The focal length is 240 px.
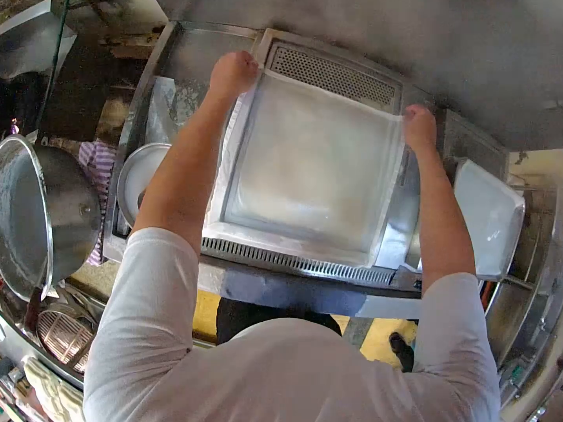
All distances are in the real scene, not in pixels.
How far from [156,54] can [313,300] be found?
2.607 feet

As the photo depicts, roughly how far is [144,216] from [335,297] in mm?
517

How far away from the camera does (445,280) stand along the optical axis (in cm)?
27.8

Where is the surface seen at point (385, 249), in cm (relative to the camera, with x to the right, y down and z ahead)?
(31.5, 11.8, 68.3)

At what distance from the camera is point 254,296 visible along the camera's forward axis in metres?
0.578

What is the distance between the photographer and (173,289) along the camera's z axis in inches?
8.25

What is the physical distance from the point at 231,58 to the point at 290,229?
1.224 feet

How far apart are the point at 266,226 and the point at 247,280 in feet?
0.531

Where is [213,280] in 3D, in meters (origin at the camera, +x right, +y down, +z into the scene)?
(-0.172, 0.177, 0.576)

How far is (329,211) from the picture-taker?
544mm

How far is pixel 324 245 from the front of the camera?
541mm

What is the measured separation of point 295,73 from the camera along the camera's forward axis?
504 millimetres

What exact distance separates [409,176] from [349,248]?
311 mm

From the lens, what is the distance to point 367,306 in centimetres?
64.1

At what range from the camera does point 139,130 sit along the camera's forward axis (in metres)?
0.532

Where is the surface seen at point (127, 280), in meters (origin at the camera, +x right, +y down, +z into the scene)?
(-0.150, 0.069, 0.194)

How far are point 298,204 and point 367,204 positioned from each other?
0.546 feet

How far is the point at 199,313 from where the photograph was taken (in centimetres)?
141.5
